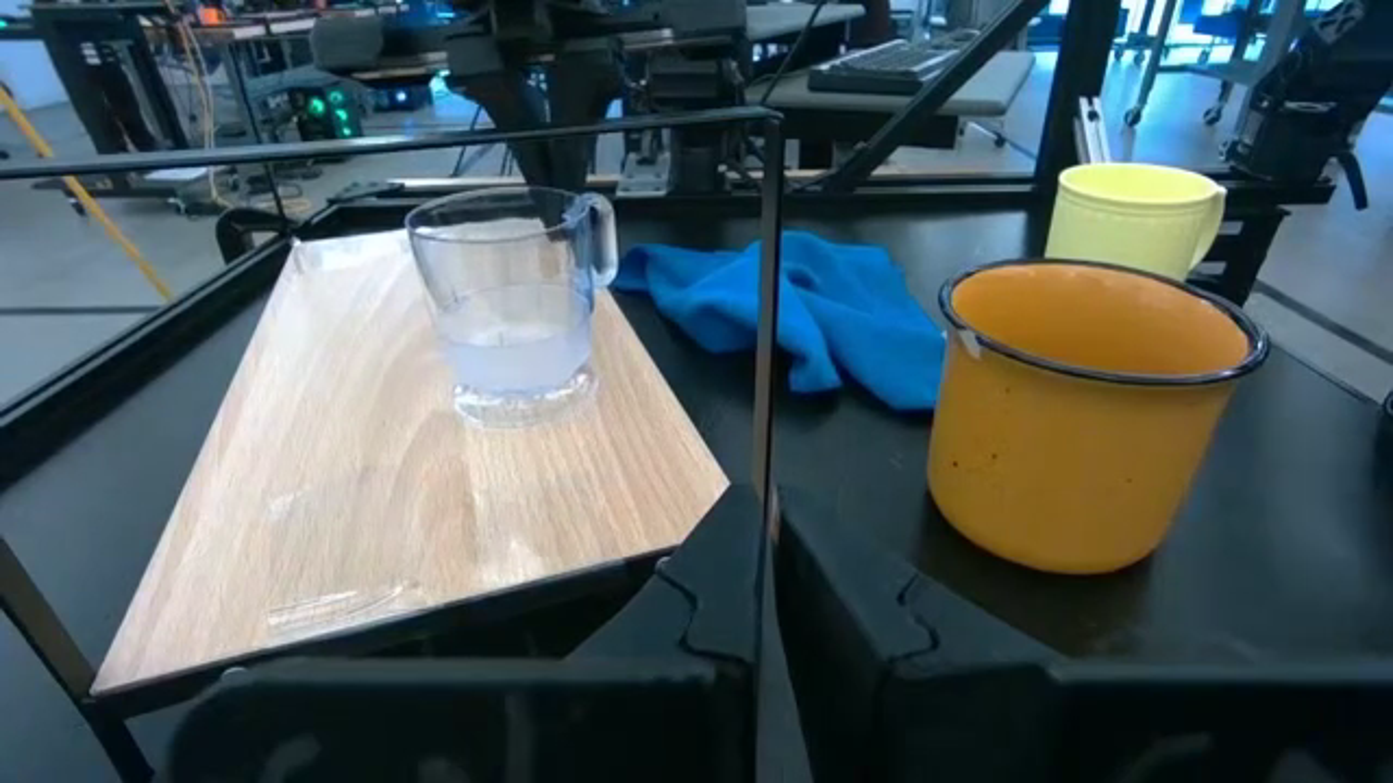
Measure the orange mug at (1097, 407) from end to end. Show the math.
True span ≈ 13.5 cm
Edges: (1086, 572), (1108, 266)
Span in the image = √((1108 - 1086)² + (572 - 266)²) = 307 px
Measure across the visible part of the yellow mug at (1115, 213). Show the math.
True span ≈ 9.9 cm
Edges: (1056, 203), (1217, 231)
Span in the image = √((1217 - 1056)² + (231 - 203)²) = 163 px
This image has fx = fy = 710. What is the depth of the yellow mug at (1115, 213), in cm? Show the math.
Distance from the camera = focal length · true span / span in the image = 710 · 9.9 / 163 = 43.1 cm
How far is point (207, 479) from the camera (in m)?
0.286
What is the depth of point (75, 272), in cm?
298.0
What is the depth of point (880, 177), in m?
0.790
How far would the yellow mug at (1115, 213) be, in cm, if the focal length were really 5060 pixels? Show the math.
Distance from the camera = focal length · true span / span in the image = 5060 · 9.9 / 163 = 307.3 cm
